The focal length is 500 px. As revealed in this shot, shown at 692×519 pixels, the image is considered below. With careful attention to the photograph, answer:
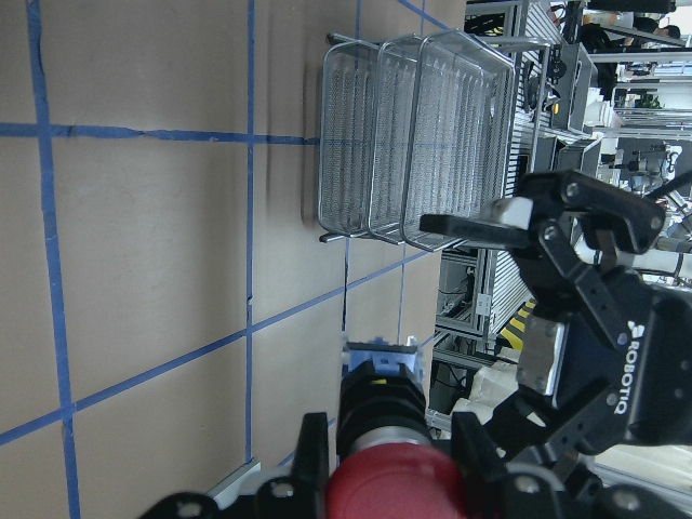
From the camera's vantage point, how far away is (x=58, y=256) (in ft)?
1.361

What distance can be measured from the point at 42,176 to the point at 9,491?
10.22 inches

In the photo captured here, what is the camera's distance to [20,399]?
0.406 m

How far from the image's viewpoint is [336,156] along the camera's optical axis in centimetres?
71.8

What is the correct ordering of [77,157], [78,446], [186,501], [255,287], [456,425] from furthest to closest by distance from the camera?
[255,287], [78,446], [77,157], [456,425], [186,501]

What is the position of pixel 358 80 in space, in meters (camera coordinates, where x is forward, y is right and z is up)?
(0.712, 0.013, 0.257)

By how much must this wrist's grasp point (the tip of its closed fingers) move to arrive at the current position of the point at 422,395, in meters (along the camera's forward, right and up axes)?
(0.007, 0.012, 0.013)

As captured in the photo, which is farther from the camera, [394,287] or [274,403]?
[394,287]

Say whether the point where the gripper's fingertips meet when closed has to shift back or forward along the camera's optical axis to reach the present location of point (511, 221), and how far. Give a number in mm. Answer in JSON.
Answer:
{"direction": "forward", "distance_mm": 43}

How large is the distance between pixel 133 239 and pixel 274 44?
0.290m

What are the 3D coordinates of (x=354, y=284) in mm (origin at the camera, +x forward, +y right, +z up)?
(874, 9, -41)

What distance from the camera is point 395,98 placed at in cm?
65.0

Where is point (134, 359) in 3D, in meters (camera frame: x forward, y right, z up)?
(0.498, -0.213, -0.097)

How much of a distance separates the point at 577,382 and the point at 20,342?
15.94 inches

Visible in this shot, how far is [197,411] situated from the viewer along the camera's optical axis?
0.588 metres

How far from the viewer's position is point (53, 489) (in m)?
0.445

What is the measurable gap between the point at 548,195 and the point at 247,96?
17.74 inches

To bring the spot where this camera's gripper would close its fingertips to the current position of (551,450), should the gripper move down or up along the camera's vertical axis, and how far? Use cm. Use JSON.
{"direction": "down", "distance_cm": 1.9}

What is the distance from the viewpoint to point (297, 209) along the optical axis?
69.3 cm

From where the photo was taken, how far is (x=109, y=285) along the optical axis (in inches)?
18.13

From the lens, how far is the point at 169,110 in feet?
1.589

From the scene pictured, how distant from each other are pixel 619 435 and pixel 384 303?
78.5 centimetres

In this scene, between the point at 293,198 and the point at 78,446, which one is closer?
the point at 78,446

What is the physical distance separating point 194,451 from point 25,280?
299 millimetres

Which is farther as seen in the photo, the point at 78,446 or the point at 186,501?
the point at 78,446

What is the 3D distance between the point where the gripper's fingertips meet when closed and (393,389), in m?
0.016

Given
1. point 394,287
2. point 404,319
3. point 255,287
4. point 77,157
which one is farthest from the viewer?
point 404,319
